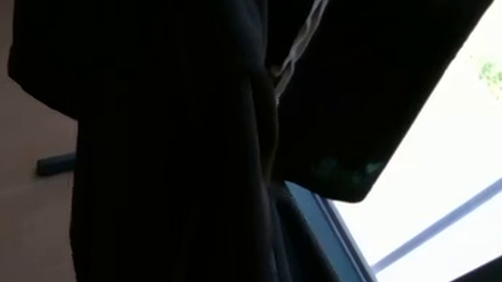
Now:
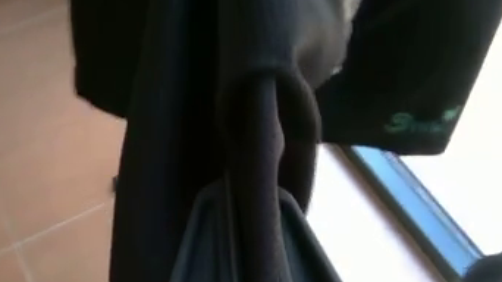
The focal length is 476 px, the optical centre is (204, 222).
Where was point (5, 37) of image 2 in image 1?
out of view
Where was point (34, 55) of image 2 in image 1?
out of view
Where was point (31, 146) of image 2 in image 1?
out of view
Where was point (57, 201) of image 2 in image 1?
out of view
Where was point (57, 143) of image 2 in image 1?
out of view
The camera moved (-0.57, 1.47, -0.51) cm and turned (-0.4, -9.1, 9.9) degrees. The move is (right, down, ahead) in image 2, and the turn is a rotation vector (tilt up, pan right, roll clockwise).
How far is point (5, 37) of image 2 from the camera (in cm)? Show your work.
Same point in image 1: out of view, so can't triangulate
Depth ≈ 169.5 cm
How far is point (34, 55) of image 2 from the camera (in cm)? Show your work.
Same point in image 1: out of view, so can't triangulate
Depth ≈ 165.2 cm
